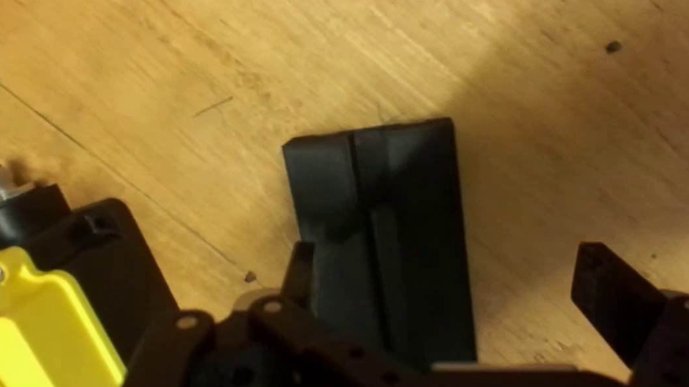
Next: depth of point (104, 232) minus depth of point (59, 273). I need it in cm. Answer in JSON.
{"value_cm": 3.2}
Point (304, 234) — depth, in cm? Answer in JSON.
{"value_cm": 19.4}
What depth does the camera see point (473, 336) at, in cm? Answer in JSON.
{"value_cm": 20.1}
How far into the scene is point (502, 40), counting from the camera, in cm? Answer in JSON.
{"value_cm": 16.8}
